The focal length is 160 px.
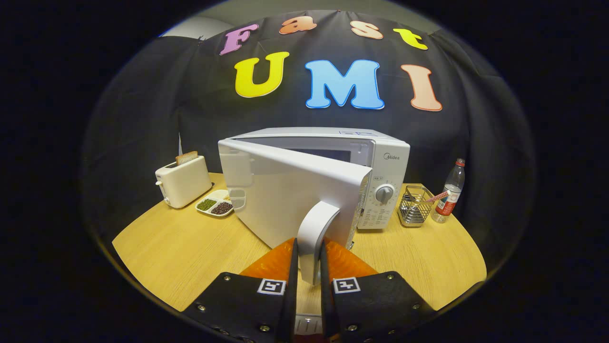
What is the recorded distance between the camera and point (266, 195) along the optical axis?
19.3cm

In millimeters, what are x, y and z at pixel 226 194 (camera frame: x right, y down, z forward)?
(-298, 70, 506)

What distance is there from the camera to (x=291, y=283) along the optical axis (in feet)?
0.230

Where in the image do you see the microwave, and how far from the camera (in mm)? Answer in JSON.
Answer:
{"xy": [380, 156], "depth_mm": 243}

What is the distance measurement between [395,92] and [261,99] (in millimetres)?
604

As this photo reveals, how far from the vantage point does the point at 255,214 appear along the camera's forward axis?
0.807 feet

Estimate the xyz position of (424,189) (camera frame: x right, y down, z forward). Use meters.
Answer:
(0.325, 0.038, 0.351)

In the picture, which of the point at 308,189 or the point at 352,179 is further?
the point at 308,189

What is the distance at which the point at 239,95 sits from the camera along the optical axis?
62.4 cm

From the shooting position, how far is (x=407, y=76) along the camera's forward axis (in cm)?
43.5

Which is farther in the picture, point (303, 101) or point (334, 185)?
point (303, 101)

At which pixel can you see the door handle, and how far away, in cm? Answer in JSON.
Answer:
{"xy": [315, 234], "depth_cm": 11.4}

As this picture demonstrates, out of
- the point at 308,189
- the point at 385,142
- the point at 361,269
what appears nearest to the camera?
the point at 361,269

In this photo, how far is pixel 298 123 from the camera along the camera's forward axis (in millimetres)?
652

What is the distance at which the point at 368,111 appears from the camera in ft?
1.826

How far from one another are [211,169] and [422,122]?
1.092 meters

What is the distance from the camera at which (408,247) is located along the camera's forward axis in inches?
10.05

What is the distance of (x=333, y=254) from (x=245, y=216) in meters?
0.248

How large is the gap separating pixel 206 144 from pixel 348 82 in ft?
2.644
